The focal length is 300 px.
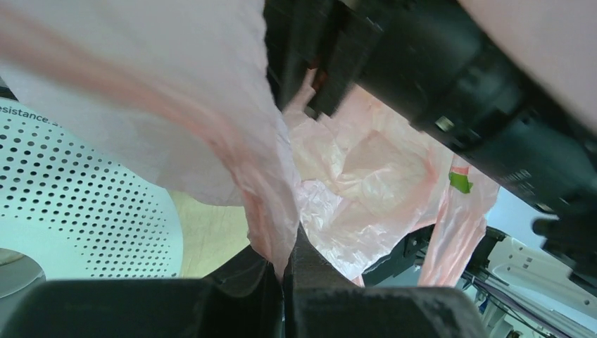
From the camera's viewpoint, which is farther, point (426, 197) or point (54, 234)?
point (426, 197)

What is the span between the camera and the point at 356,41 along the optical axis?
0.102 meters

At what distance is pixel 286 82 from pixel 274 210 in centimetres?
5.9

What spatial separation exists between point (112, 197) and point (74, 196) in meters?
0.017

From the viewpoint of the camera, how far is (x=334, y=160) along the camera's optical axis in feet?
0.637

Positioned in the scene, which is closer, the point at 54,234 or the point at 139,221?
the point at 54,234

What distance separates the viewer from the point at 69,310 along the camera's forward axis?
3.0 cm

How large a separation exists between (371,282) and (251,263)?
0.490 m

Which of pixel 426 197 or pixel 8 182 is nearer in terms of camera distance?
pixel 8 182

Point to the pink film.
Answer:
[260, 176]

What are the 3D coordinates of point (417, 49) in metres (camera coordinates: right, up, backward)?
(0.040, 0.043, -0.105)

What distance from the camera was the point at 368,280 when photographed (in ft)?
1.695

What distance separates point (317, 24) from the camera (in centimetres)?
10.4

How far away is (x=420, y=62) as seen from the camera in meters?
0.107

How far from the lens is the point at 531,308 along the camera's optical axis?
2.388 feet

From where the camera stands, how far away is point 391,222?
0.211m

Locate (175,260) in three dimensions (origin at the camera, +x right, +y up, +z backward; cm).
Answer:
(-8.7, -6.1, -20.5)

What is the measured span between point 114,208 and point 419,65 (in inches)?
6.69
